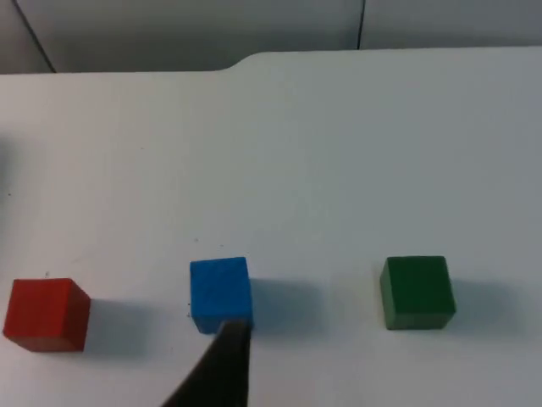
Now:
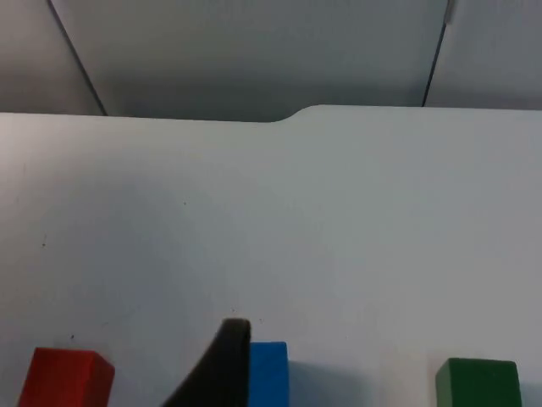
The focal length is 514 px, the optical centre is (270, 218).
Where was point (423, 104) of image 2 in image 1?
[358, 47]
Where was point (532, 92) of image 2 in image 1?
[455, 31]
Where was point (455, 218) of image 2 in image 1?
[390, 145]
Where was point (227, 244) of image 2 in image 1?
[185, 182]
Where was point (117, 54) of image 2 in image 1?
[63, 10]
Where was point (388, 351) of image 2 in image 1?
[336, 261]
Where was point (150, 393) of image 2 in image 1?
[124, 315]
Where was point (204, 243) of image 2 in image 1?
[164, 183]
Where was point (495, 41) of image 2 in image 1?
out of view
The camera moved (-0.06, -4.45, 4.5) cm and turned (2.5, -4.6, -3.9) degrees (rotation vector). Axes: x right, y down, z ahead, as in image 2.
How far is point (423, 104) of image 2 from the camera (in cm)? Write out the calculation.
In image 1: (358, 47)
Lens distortion: small
Without the rotation = (358, 47) rotated by (-2.5, 4.6, 3.9) degrees = (410, 77)
Shift in y = 77 − 104 = -27 px
Pixels from centre = 77 − 218 = -141 px
Depth = (focal length × move down − pixels from centre × move ahead) ÷ shift = (514 × (-4.45) − (-141) × 4.5) ÷ (-27) = (-2287.3 − (-634.5)) ÷ (-27) = -1652.8 ÷ (-27) = 61.2 cm
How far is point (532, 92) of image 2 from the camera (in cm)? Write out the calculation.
In image 1: (455, 31)
Lens distortion: small
Without the rotation = (455, 31) rotated by (-2.5, 4.6, 3.9) degrees = (512, 65)
Shift in y = 65 − 92 = -27 px
Pixels from centre = 65 − 218 = -153 px
Depth = (focal length × move down − pixels from centre × move ahead) ÷ shift = (514 × (-4.45) − (-153) × 4.5) ÷ (-27) = (-2287.3 − (-688.5)) ÷ (-27) = -1598.8 ÷ (-27) = 59.2 cm
